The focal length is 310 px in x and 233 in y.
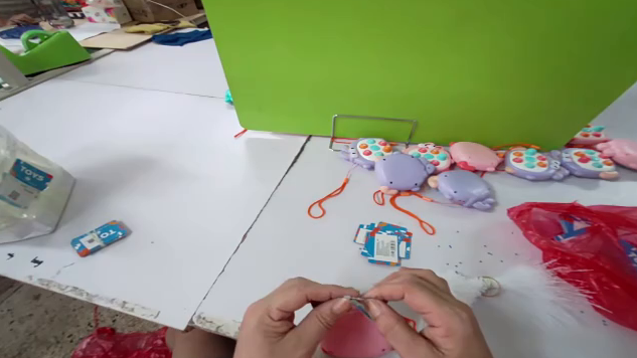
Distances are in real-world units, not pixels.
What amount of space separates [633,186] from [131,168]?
86.9cm

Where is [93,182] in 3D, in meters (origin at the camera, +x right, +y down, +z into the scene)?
(-0.400, 0.007, 0.541)

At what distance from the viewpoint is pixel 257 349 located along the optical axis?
22.3cm

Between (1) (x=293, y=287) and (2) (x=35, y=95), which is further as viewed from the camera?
(2) (x=35, y=95)

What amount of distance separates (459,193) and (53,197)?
0.62m

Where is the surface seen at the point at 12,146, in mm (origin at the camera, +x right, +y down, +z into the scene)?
(-452, -64, 444)

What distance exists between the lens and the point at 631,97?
0.76 metres

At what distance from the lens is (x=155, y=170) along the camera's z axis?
56.9cm

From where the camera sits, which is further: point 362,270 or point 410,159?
point 410,159

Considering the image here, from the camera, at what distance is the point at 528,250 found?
0.43 meters

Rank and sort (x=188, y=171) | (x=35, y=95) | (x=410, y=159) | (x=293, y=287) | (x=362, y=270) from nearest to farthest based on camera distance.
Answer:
1. (x=293, y=287)
2. (x=362, y=270)
3. (x=410, y=159)
4. (x=188, y=171)
5. (x=35, y=95)

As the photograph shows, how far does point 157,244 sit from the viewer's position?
0.44 m

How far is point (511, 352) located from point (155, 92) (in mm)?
961

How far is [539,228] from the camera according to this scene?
46.0cm

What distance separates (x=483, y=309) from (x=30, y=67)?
1255 millimetres

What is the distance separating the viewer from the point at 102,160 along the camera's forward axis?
23.21 inches

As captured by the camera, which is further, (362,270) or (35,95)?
(35,95)

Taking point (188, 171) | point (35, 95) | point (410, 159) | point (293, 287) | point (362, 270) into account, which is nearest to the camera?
point (293, 287)

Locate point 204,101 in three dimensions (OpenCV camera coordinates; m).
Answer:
(-0.291, -0.264, 0.781)

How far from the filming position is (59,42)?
0.85 m

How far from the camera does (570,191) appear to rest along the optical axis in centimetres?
51.8

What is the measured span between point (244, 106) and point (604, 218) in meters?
0.58

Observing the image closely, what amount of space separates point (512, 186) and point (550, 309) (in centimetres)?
24.3
